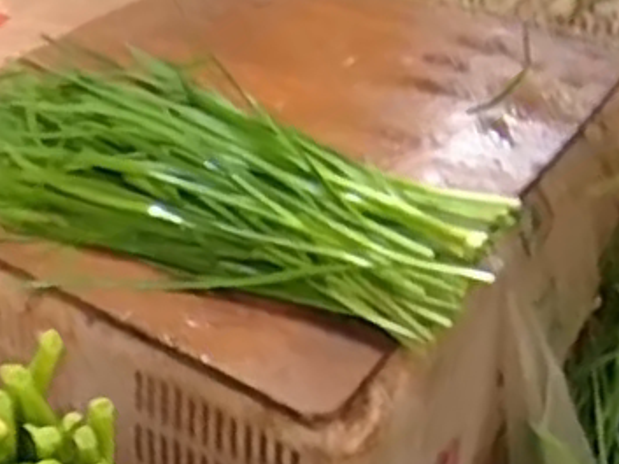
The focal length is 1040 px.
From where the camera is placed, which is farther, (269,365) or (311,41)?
(311,41)

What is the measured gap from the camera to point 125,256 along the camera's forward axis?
70.4cm

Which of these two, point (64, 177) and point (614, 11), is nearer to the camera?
point (64, 177)

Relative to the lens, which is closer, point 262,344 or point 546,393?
point 262,344

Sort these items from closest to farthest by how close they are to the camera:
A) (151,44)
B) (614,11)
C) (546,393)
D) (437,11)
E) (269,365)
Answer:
(269,365) < (546,393) < (151,44) < (437,11) < (614,11)

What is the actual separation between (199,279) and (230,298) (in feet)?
0.089

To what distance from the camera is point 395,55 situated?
0.954 meters

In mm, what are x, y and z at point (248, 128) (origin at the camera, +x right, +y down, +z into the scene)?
(-42, -70, 715)

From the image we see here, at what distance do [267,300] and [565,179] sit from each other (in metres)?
0.286

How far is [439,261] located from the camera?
2.124 feet

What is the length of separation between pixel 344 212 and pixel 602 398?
378 mm

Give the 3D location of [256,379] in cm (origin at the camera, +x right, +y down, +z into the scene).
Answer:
(-3.2, 8.9, 62.9)

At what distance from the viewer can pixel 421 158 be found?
815 millimetres

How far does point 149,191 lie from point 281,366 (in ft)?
0.515

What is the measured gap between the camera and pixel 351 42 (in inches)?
37.53

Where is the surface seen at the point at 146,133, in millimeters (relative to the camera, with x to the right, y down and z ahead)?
(-113, -68, 722)

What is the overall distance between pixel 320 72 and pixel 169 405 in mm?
345

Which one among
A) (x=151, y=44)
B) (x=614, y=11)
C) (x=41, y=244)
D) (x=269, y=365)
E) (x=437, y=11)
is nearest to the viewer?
(x=269, y=365)

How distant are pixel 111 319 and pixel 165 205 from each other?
86mm

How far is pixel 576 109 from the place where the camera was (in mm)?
875

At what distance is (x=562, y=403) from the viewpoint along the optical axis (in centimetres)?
77.6

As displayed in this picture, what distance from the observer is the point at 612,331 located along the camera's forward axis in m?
0.988

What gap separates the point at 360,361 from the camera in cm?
64.4
